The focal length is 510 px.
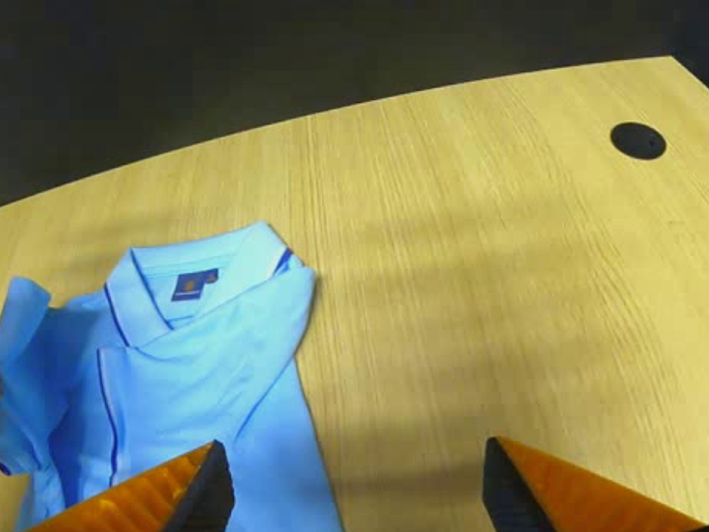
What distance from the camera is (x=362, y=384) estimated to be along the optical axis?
0.31 meters

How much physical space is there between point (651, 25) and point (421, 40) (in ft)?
0.85

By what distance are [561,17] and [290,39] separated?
0.27 meters

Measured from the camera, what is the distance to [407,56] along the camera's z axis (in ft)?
1.44

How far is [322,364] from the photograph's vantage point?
1.057 feet

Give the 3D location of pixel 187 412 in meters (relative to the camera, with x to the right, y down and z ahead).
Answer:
(-0.113, 0.115, 0.311)

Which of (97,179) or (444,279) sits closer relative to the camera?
(444,279)

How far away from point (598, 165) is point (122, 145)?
48.7 centimetres

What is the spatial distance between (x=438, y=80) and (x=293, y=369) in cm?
35.9

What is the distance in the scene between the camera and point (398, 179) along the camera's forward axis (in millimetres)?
417

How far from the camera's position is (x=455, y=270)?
0.35m

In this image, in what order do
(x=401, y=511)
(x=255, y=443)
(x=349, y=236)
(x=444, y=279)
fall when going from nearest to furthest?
1. (x=401, y=511)
2. (x=255, y=443)
3. (x=444, y=279)
4. (x=349, y=236)

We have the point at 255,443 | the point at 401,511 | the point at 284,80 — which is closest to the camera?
the point at 401,511

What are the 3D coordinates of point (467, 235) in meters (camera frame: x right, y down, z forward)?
(0.085, -0.026, 0.362)

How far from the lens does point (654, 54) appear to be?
0.45m

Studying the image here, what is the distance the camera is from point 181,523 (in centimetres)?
9.8

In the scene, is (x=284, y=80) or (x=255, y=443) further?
(x=284, y=80)

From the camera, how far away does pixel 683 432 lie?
9.11 inches

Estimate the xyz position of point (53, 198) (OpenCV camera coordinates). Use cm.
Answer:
(-37.5, -9.2, 52.8)

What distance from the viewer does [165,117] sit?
47.3cm

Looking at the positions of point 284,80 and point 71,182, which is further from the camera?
point 71,182

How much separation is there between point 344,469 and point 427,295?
0.14 m

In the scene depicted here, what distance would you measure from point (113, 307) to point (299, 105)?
0.29 meters
